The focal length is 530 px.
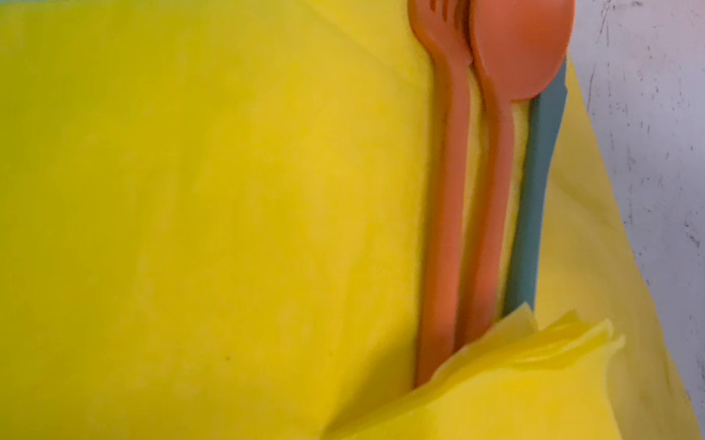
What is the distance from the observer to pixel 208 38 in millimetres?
104

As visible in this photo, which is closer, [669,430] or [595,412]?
[595,412]

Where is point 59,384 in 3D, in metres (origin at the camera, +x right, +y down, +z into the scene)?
(-0.043, 0.023, 0.073)

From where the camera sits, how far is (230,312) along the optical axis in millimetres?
91

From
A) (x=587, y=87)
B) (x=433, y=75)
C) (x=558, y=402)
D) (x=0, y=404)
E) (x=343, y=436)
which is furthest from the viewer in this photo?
(x=587, y=87)

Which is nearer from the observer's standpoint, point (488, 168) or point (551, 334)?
point (551, 334)

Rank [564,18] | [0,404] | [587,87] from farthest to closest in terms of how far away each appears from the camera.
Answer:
[587,87] → [564,18] → [0,404]

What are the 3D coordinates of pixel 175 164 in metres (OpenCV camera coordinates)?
(-0.031, -0.008, 0.093)

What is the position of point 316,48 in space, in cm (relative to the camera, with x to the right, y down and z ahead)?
(-0.8, -3.3, 11.8)

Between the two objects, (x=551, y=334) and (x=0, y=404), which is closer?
(x=0, y=404)

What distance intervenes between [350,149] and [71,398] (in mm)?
70

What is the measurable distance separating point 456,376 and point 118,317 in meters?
0.07

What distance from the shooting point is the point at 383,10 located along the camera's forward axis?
13.7 cm

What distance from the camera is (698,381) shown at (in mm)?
209

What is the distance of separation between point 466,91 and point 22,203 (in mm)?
105

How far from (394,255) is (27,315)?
2.83 inches

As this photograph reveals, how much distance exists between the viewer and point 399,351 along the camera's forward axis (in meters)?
0.11

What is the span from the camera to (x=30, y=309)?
0.242 feet

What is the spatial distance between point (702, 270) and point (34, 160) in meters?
0.25

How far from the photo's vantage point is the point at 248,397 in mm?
89

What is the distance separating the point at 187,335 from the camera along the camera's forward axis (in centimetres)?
8.5

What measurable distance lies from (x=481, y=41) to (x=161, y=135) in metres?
0.09

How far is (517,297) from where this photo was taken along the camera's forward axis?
14.1cm
